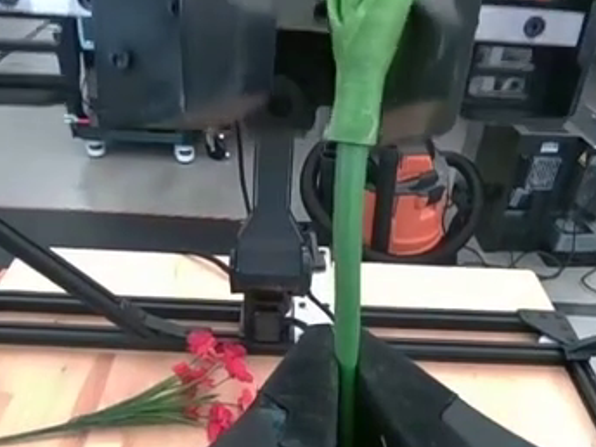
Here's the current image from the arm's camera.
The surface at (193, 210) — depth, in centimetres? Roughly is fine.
243
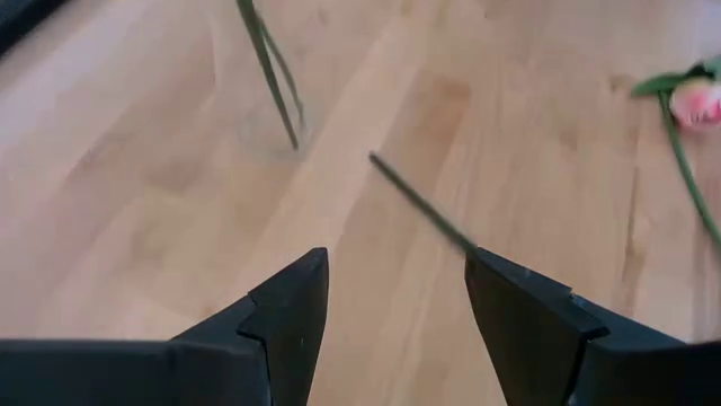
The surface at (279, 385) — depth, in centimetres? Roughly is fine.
7
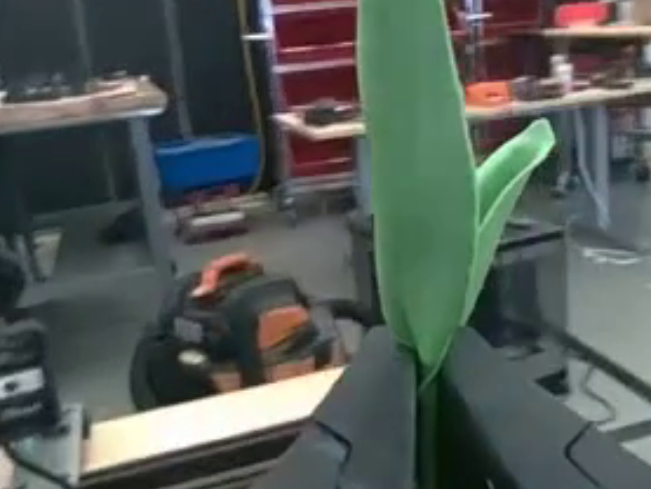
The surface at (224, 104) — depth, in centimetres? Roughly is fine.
448
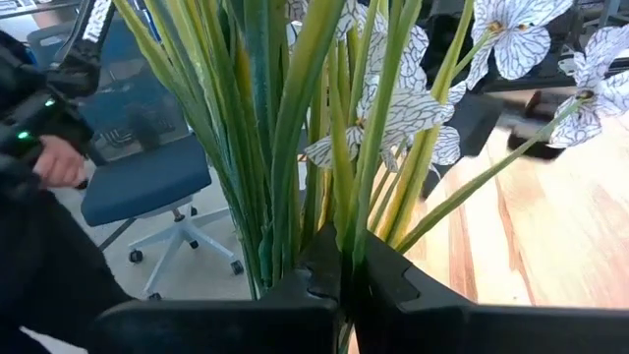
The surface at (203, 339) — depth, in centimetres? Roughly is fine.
4
